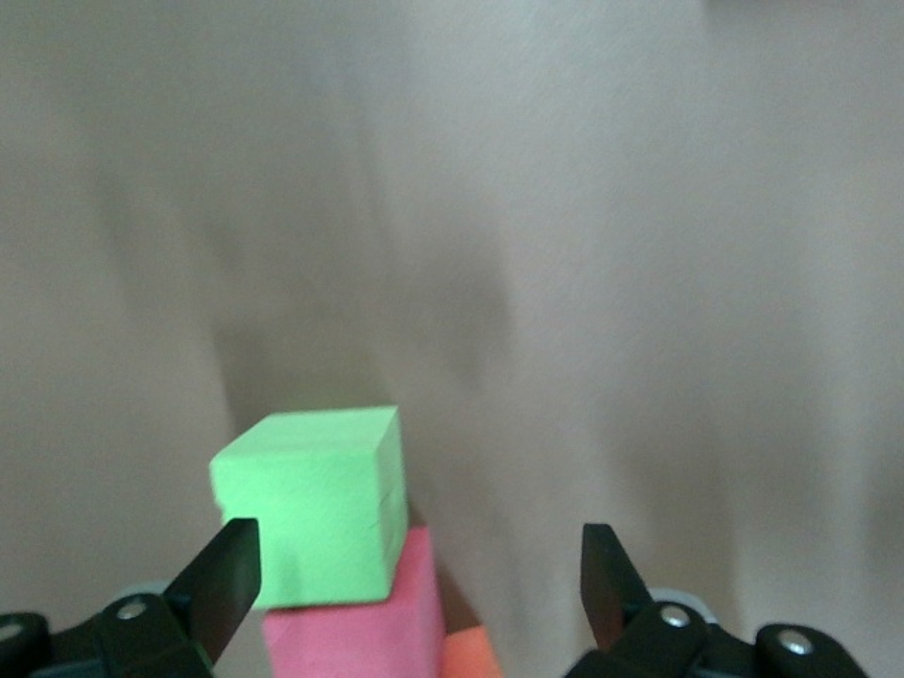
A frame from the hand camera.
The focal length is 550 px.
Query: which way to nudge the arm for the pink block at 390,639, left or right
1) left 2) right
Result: 1
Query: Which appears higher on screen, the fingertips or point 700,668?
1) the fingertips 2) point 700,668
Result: 1
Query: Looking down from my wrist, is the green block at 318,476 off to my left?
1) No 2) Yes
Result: 2
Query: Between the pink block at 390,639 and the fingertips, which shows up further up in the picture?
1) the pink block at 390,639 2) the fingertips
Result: 2
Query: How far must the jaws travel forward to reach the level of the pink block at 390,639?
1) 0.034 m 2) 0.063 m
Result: 1
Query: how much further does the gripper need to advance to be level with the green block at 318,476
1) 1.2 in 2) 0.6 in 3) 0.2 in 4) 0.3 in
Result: 1
